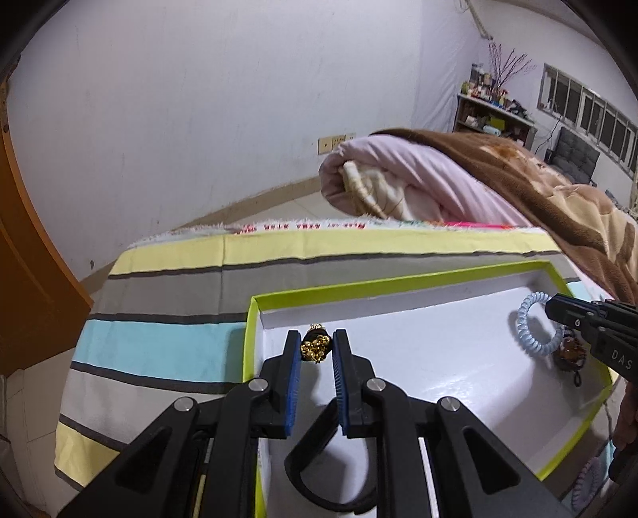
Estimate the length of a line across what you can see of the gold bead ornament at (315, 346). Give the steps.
Real span ≈ 2.1 cm
Opposite edges: (313, 361), (319, 323)
Span in the image = sqrt((319 - 313)^2 + (361 - 323)^2) = 38 px
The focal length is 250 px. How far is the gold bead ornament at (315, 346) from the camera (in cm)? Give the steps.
Distance from the camera = focal length * real span / span in the image = 250 * 2.1 / 38 = 13.8 cm
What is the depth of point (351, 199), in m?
0.506
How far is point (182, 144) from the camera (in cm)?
75.7
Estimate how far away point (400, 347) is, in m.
0.148
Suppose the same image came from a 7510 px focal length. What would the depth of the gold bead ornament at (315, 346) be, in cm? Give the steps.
Distance from the camera = focal length * real span / span in the image = 7510 * 2.1 / 38 = 415.0 cm
